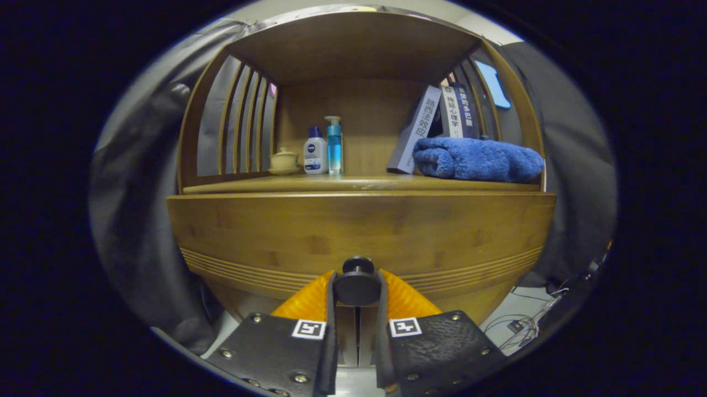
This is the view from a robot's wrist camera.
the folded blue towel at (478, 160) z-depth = 16.2 centimeters
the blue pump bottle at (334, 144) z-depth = 44.1 centimeters
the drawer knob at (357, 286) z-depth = 12.0 centimeters
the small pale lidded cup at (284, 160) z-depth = 42.2 centimeters
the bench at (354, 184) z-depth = 17.0 centimeters
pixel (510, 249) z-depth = 17.5 centimeters
